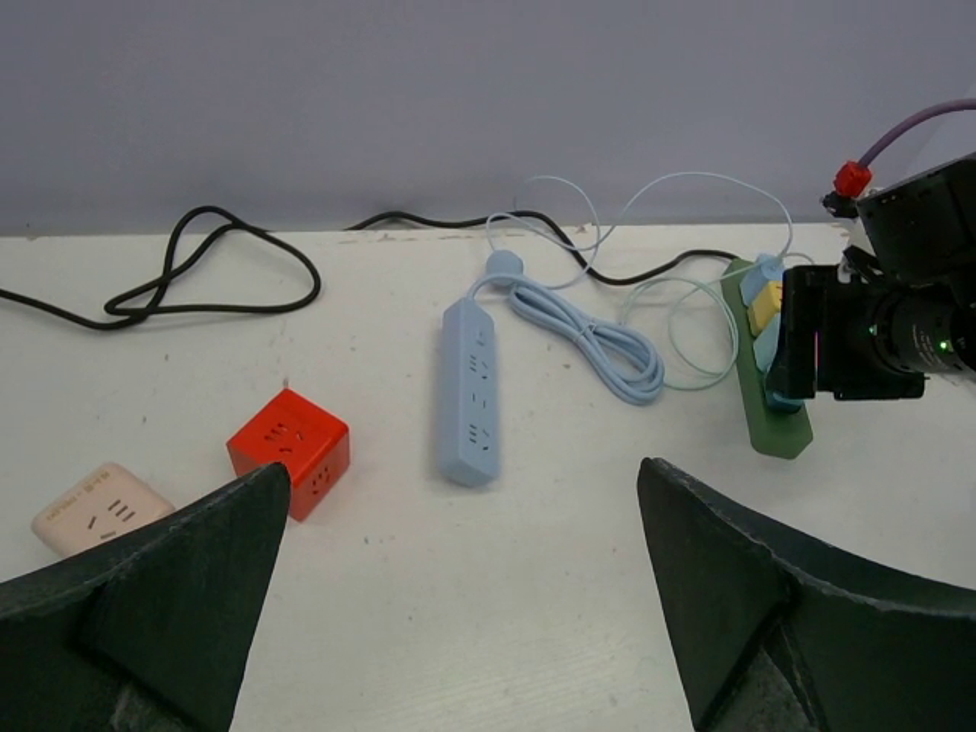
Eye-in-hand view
**Question:** Name the side of the beige plug where the red cube socket is, left or right.
**Answer:** Right.

**Question:** Compared with the red cube socket, which side edge of the frame is the beige plug closer to, right or left?
**Answer:** Left.

